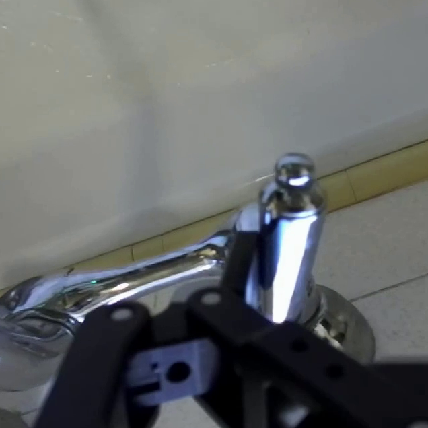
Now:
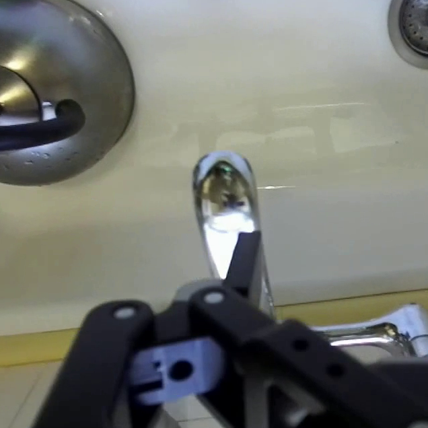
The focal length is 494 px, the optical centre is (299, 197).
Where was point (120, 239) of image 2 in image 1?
out of view
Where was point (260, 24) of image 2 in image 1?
out of view
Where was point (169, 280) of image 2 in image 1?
[26, 234]
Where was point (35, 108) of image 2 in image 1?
out of view
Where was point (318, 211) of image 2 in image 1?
[205, 105]
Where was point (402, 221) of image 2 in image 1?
[307, 92]
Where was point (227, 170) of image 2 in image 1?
moved
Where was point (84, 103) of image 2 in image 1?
out of view
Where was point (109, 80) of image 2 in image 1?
out of view
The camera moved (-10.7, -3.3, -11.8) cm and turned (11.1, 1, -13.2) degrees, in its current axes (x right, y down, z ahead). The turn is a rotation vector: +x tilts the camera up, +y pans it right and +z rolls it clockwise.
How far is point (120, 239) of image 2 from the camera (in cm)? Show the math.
Same point in image 1: out of view, so can't triangulate
Depth ~ 58.4 cm
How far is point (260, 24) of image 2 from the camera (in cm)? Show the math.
Same point in image 1: out of view, so can't triangulate
Depth ~ 53.7 cm
